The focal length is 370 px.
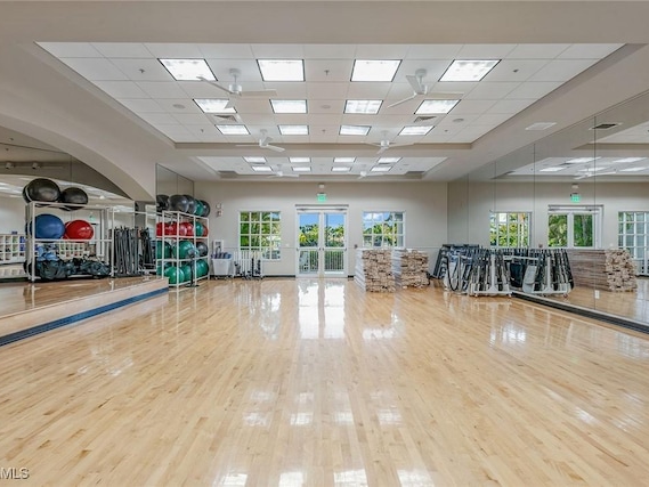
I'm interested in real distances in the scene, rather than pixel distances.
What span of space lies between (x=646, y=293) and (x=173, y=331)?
7.54m

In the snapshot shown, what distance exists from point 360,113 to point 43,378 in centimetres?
581

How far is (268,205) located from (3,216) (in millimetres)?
7195

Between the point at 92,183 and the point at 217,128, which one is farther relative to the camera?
the point at 92,183

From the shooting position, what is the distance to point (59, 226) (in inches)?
329

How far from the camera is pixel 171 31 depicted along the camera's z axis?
3828mm

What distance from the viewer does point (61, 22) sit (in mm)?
3610

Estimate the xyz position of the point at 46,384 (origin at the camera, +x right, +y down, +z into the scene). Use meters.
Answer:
(-2.37, 1.20, 3.12)

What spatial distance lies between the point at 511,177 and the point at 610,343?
5.57m

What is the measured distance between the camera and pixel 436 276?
1305cm

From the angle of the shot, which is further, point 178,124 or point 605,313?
point 178,124

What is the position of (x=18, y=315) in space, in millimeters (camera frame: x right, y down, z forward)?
(-3815, 896, 4568)

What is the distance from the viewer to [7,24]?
3.65m

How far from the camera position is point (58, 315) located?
5.28 m

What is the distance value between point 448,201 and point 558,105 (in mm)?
7399

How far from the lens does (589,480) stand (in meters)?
1.94

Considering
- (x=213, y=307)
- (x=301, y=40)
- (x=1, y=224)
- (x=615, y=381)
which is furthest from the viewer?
(x=1, y=224)

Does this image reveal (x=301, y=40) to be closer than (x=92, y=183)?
Yes

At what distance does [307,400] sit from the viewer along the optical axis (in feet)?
9.33

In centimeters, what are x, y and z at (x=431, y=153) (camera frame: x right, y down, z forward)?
(256, -216, 904)

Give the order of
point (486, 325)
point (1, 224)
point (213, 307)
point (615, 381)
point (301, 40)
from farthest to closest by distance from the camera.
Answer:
point (1, 224)
point (213, 307)
point (486, 325)
point (301, 40)
point (615, 381)

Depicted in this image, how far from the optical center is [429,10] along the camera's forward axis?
139 inches

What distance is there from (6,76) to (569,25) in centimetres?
674
